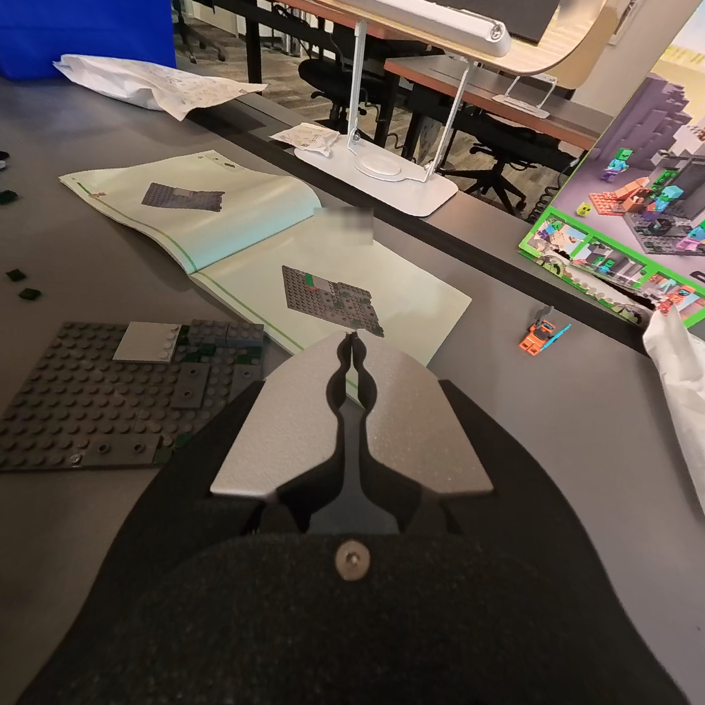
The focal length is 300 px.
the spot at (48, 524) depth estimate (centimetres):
13.8
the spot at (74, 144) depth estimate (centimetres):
33.6
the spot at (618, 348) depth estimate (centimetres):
30.5
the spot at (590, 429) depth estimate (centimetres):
23.3
